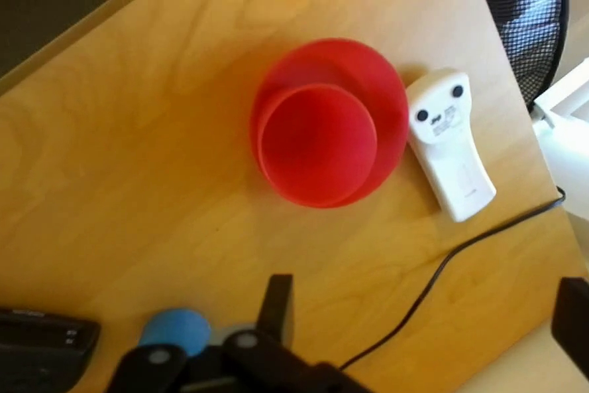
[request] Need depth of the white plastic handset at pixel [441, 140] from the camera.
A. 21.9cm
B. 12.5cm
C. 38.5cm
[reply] C.
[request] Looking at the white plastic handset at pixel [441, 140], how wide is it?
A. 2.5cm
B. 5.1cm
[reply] B.
